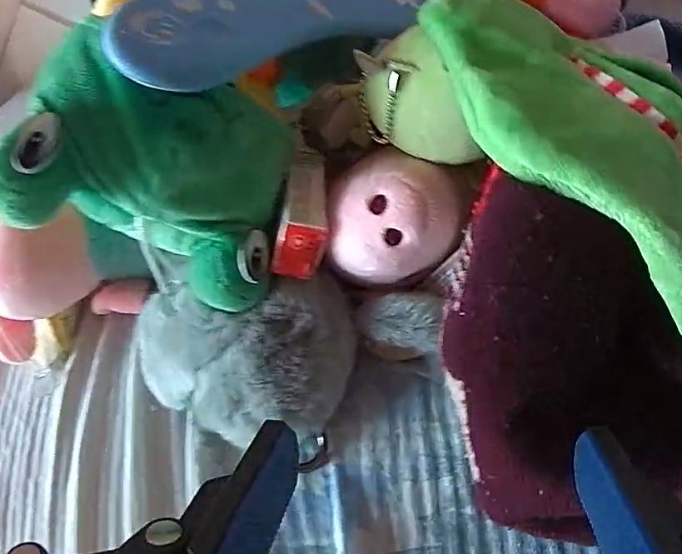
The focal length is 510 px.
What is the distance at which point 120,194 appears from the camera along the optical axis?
0.17 meters

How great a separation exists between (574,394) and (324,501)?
125 millimetres

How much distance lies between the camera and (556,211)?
0.12 metres

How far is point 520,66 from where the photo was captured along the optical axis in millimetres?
142

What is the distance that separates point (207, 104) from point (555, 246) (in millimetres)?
120

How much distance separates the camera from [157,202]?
17.1cm

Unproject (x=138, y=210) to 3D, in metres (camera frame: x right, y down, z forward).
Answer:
(-0.073, -0.024, 0.172)

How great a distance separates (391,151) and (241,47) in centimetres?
8.0

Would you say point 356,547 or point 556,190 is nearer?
point 556,190

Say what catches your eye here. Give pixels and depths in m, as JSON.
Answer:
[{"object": "light green plush hat", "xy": [584, 152], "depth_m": 0.116}, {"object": "grey furry toy", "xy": [259, 352], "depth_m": 0.199}, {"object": "dark maroon knit cap", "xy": [567, 369], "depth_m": 0.133}, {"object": "blue plastic slingshot", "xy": [259, 11], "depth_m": 0.170}, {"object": "pink pig plush", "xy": [392, 227], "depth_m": 0.187}, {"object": "green frog plush", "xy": [134, 186], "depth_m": 0.164}]

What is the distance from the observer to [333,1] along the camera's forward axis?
0.20 metres

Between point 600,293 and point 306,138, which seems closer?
point 600,293

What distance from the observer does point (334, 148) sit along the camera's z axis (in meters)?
0.24

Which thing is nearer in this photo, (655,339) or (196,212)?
(655,339)

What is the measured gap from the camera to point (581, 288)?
0.13m

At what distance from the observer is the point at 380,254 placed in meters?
0.19

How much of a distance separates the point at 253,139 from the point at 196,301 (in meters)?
0.07

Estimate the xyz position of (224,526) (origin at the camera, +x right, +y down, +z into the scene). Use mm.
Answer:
(-22, 42, 80)
